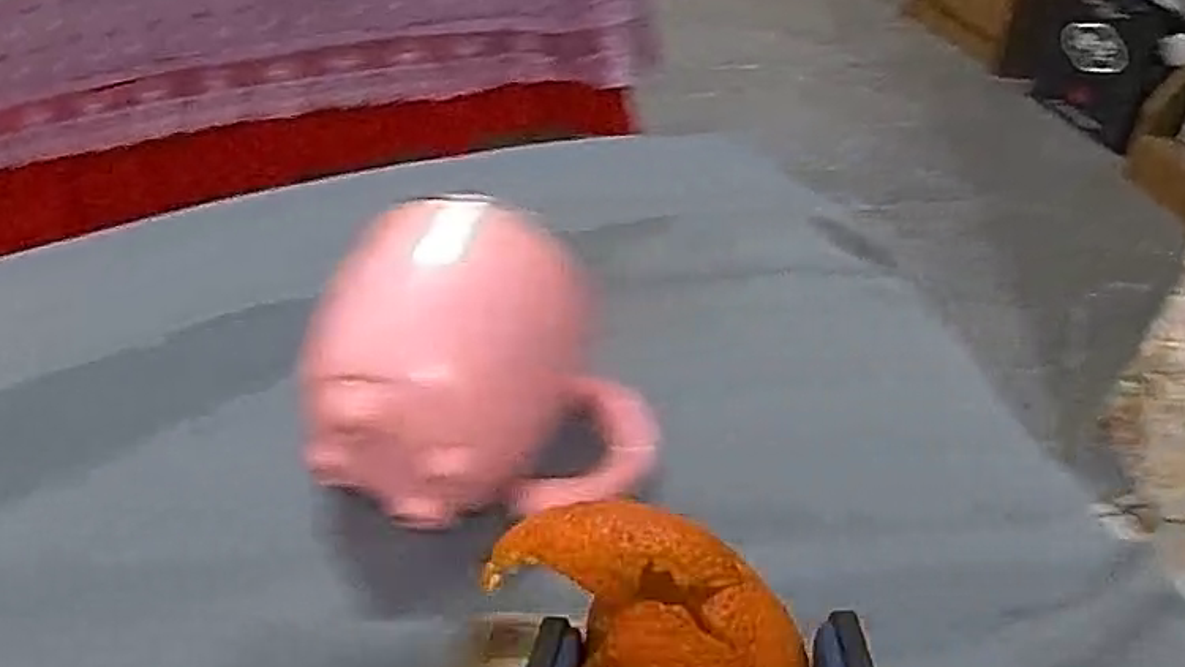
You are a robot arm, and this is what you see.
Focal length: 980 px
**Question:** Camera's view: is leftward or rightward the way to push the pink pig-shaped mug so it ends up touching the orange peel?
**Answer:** rightward

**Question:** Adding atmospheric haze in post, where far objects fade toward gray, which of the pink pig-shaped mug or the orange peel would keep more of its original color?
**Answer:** the orange peel

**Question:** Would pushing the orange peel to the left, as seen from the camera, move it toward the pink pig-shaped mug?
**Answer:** yes

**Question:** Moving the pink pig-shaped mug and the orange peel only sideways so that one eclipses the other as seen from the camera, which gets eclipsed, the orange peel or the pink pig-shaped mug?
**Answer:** the pink pig-shaped mug

